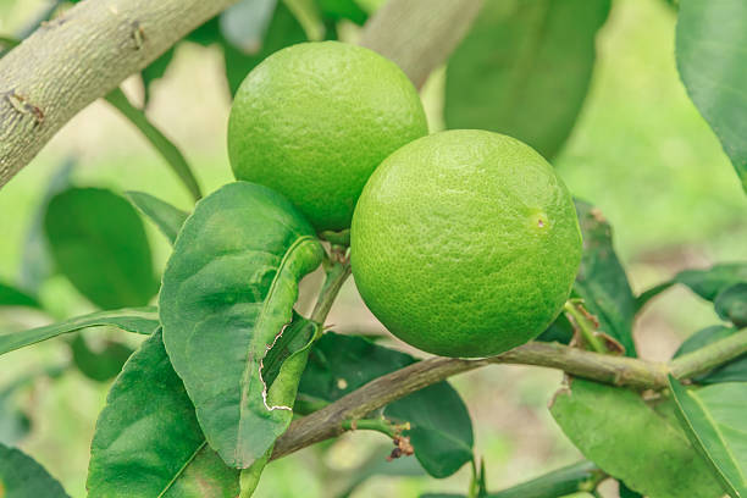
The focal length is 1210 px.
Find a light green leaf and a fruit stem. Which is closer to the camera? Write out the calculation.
Light green leaf: pixel (236, 311), depth ≈ 27.4 cm
Fruit stem: pixel (331, 283), depth ≈ 30.2 cm
Compare the depths: 27.4 < 30.2
Answer: light green leaf
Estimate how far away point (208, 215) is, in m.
0.278
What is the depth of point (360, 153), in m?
0.303
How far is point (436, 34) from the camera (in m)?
0.437
